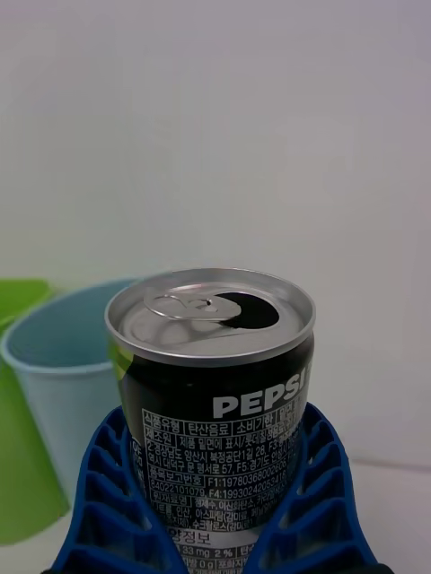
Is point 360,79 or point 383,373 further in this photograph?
point 383,373

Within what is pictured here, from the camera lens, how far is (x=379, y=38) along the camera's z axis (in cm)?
24.7

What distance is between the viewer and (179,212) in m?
0.33

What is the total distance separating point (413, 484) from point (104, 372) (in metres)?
0.34

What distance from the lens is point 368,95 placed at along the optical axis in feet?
0.85

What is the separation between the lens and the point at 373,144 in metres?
0.27

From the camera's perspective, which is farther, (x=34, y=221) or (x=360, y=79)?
(x=34, y=221)

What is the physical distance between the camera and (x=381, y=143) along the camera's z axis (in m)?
0.27

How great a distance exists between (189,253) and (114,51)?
0.19 metres

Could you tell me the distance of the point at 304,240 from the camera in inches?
12.11

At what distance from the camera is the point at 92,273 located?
15.05 inches

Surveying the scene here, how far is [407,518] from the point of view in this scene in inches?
12.53

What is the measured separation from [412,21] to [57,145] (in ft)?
1.02

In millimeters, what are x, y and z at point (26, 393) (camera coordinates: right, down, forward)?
(-121, 68, 229)

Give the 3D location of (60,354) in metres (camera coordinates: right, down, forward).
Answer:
(-0.133, 0.057, 0.310)

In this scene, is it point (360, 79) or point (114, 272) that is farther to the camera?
point (114, 272)

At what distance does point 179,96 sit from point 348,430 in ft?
1.18

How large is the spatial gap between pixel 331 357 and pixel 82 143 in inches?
12.44

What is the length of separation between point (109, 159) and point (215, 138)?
104 millimetres

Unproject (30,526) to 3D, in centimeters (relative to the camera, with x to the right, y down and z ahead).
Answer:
(-17.5, 22.9, 33.7)

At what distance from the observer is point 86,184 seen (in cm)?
34.8
